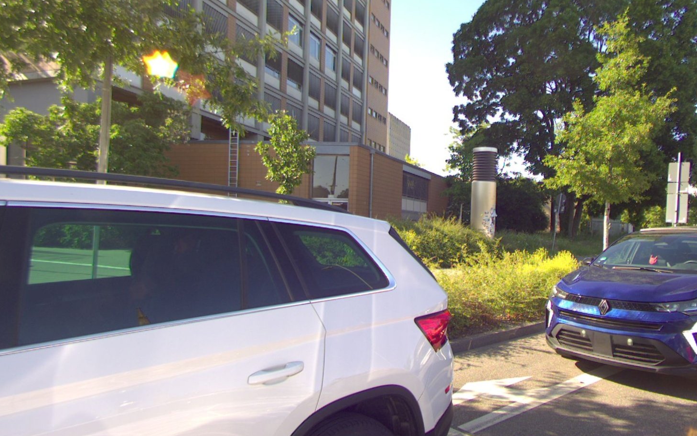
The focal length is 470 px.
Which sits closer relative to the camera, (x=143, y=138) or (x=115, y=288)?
(x=115, y=288)

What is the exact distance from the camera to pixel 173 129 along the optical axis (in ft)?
70.5

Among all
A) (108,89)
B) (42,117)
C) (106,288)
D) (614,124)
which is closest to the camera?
(106,288)

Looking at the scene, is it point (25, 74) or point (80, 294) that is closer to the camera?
point (80, 294)

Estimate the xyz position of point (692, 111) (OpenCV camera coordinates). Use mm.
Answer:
(20358, -6096, 26732)

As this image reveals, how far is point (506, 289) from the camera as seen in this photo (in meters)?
7.42

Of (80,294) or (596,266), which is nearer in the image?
(80,294)

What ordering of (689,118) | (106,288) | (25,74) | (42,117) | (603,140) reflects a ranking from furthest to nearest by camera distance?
(689,118)
(42,117)
(603,140)
(25,74)
(106,288)

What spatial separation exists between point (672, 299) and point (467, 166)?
18737 millimetres

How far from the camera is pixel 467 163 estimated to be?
71.4 ft

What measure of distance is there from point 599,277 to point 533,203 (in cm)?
3774

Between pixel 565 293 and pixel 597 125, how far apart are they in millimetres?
7382

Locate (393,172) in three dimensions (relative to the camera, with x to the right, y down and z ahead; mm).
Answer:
(2615, -2477, 27122)

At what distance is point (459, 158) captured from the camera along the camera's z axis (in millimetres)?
21966

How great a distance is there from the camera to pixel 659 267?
5.00 m

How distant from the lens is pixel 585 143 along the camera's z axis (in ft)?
34.9

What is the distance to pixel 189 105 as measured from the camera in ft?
16.4

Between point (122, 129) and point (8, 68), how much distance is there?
57.1ft

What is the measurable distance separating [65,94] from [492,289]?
6.43 meters

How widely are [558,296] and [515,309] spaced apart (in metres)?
2.36

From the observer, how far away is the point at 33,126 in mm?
20770

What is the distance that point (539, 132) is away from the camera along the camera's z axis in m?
32.2

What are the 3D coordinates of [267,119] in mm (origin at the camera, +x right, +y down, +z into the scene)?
(-812, -968, 4954)
